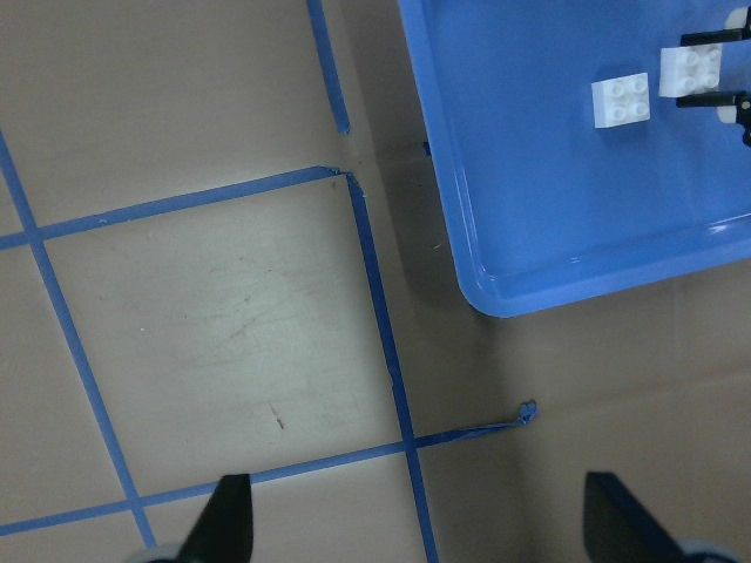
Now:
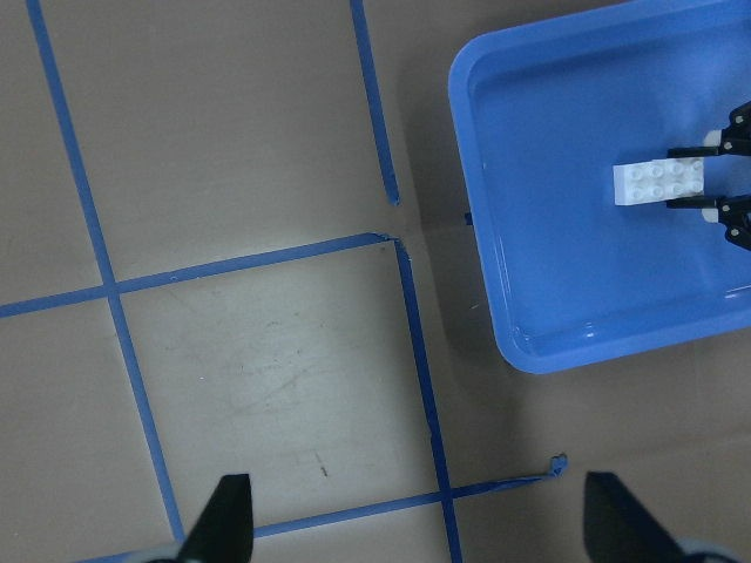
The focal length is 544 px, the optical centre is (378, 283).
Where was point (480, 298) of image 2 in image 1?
[442, 237]
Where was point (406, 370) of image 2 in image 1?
[364, 316]
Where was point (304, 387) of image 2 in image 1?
[254, 337]
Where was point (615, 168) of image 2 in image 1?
[593, 85]
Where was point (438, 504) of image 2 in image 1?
[401, 455]
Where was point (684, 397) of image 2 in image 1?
[661, 338]
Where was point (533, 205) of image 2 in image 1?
[499, 132]
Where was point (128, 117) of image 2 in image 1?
[34, 37]
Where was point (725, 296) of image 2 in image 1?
[712, 228]
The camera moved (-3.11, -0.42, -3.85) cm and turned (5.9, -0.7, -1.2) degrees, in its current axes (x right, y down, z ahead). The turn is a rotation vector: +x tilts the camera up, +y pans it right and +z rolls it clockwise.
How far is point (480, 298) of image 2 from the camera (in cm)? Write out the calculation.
Same point in image 1: (442, 237)
Lens distortion: small
With the camera's turn undone = (442, 237) rotated by (-5.9, 0.7, 1.2) degrees = (449, 295)
Shift in x = 449 − 480 = -31 px
Pixels from centre = 449 − 378 = 71 px
Depth = (focal length × move right − pixels from centre × move ahead) / shift = (544 × (-3.11) − 71 × (-3.85)) / (-31) = (-1691.84 − (-273.35)) / (-31) = -1418.49 / (-31) = 45.8 cm
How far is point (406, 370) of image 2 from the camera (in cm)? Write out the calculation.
Same point in image 1: (364, 316)
Lens distortion: small
With the camera's turn undone = (364, 316) rotated by (-5.9, 0.7, 1.2) degrees = (369, 373)
Shift in x = 369 − 406 = -37 px
Pixels from centre = 369 − 378 = -9 px
Depth = (focal length × move right − pixels from centre × move ahead) / shift = (544 × (-3.11) − (-9) × (-3.85)) / (-37) = (-1691.84 − 34.65) / (-37) = -1726.49 / (-37) = 46.7 cm
